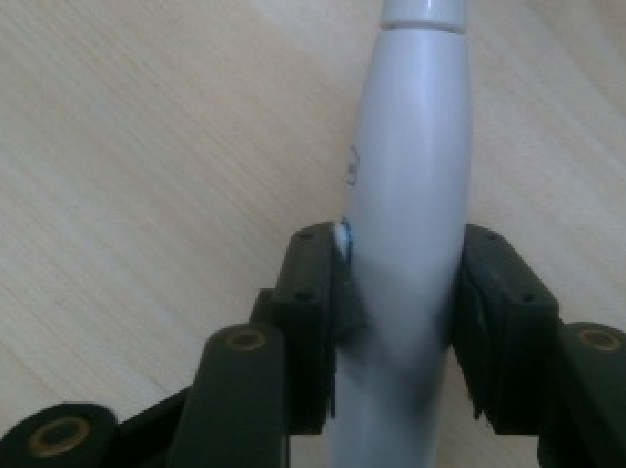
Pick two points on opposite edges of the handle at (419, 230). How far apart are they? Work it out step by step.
True size ≈ 2.2 cm
Edges: (345, 223), (462, 234)
Size in pixels = √((462 - 345)² + (234 - 223)²) = 118 px
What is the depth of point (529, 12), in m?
0.132
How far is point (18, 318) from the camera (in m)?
0.143
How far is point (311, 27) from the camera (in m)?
0.135
